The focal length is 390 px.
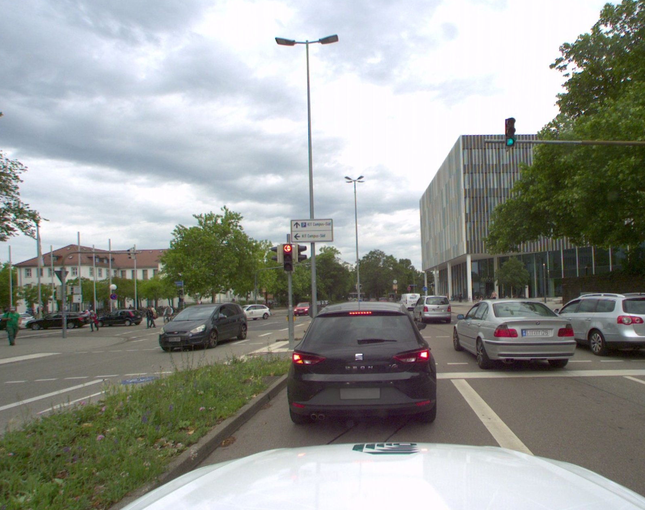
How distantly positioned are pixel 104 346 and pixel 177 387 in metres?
15.8

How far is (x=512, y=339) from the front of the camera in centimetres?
612

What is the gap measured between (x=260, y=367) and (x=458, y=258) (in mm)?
69199

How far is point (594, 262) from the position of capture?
5512 cm

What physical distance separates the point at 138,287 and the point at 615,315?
68791 mm

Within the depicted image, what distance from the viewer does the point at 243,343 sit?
15909 millimetres

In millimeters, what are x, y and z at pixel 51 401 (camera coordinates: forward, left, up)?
(7115, 4469, -2456)

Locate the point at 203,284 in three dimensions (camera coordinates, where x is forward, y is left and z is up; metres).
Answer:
(43.26, 12.11, -3.22)

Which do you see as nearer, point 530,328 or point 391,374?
point 391,374

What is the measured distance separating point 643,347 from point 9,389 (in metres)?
13.2

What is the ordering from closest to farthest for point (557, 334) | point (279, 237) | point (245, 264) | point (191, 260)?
point (557, 334) → point (279, 237) → point (191, 260) → point (245, 264)

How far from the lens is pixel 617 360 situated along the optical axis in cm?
762

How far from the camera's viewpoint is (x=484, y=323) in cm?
753

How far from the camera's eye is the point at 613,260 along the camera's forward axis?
174 ft

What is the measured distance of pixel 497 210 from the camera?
67.8ft

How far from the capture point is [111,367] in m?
11.2

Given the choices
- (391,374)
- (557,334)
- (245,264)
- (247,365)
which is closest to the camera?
(391,374)

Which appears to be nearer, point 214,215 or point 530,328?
point 530,328

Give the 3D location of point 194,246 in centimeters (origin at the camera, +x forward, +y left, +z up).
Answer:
(4745, 1404, 71)

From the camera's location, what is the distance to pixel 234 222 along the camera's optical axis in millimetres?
49478

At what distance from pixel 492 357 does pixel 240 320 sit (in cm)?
1250

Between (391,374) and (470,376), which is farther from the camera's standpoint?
(470,376)

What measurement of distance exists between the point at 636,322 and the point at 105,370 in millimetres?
12527
